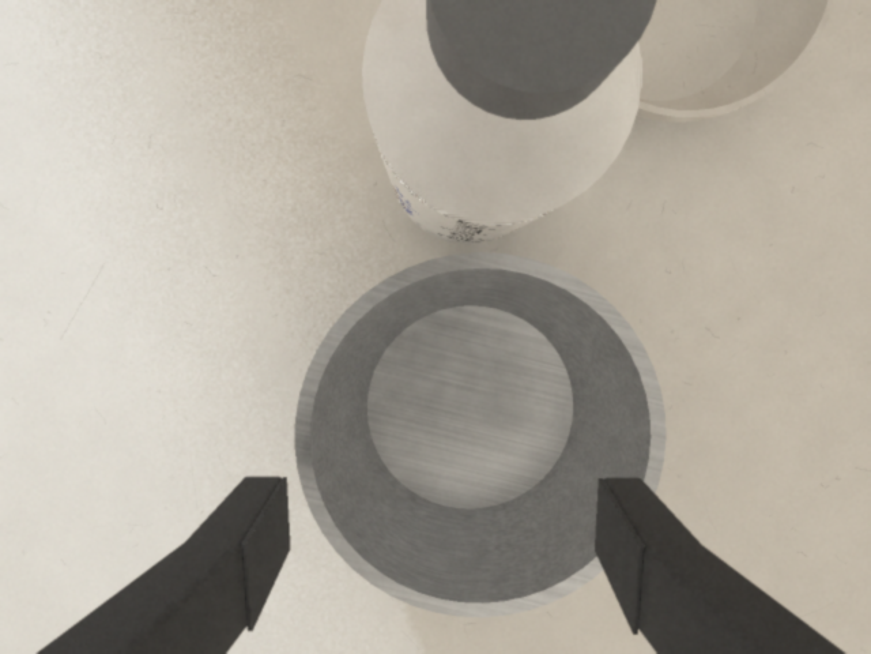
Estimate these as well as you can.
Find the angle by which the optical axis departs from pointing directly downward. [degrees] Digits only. 5
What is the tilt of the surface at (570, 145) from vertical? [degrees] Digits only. 29
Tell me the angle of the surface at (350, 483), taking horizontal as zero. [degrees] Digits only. 72
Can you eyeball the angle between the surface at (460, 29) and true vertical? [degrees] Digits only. 90
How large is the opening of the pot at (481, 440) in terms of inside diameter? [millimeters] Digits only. 97
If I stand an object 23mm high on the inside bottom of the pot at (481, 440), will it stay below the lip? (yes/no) yes
